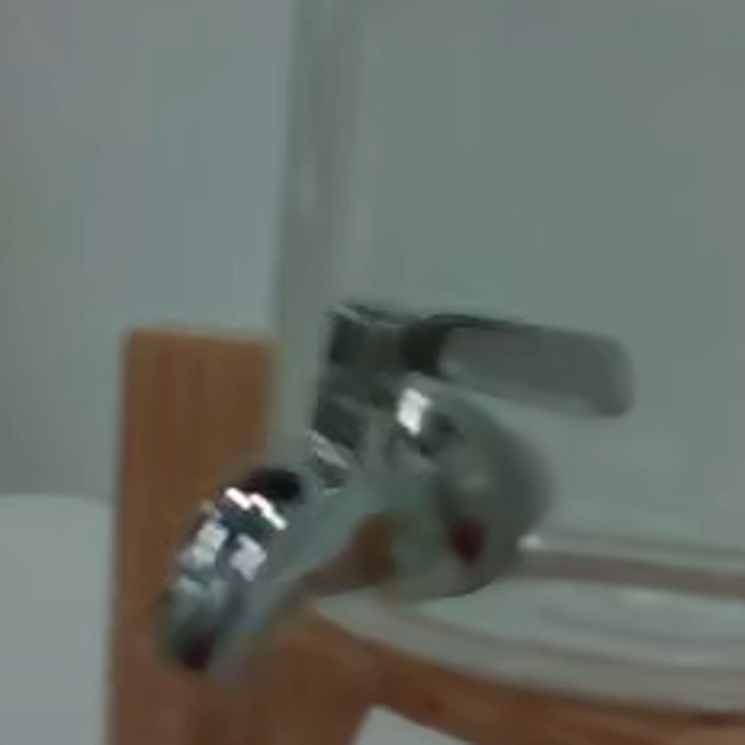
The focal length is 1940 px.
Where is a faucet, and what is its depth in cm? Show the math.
Position in the image: (406, 492)
Edges: (302, 440), (505, 574)
Size in the image = sqrt((505 - 302)**2 + (574 - 440)**2) = 243 px
Physical size ~ 4.0 cm
Distance from the camera = focal length * physical size / size in the image = 1940 * 4.0 / 243 = 31.9 cm
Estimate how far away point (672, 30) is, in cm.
28.7
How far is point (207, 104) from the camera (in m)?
0.691
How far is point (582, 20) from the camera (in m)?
0.288
